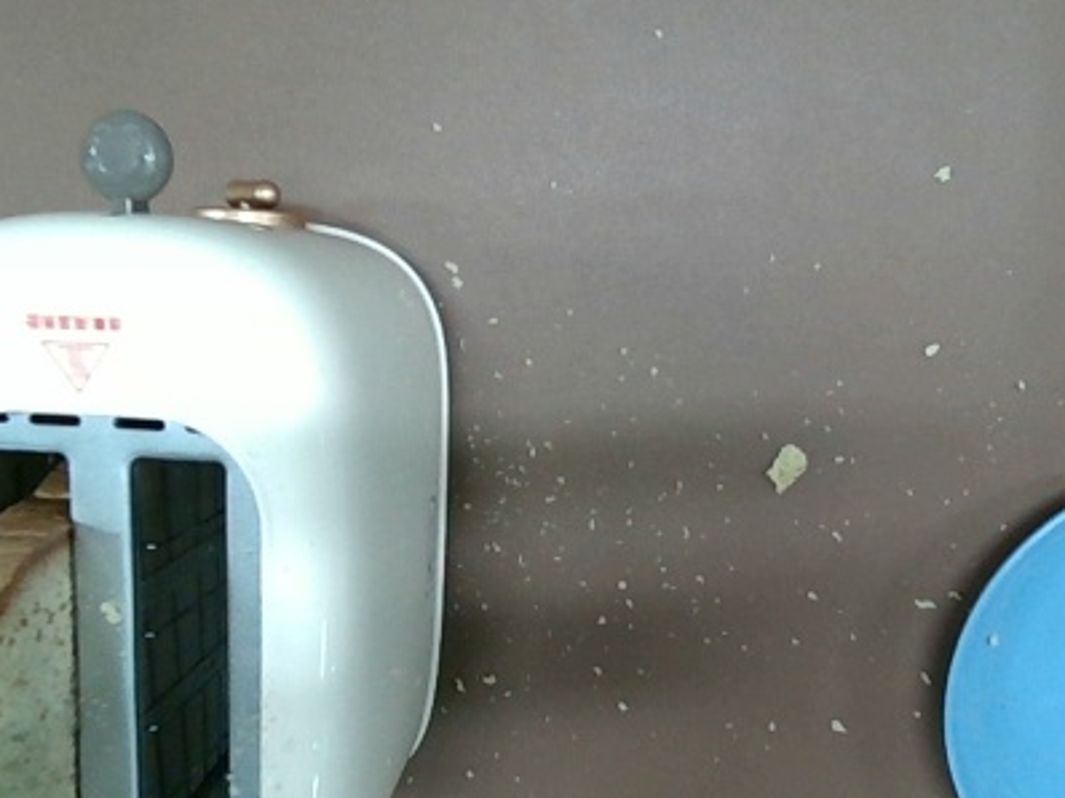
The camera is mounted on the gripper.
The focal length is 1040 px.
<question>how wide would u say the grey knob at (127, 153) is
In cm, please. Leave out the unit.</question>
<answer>2.3</answer>
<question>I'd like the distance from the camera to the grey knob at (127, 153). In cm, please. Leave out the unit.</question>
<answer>26.9</answer>
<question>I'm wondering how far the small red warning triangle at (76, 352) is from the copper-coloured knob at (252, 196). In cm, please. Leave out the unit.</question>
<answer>12.1</answer>
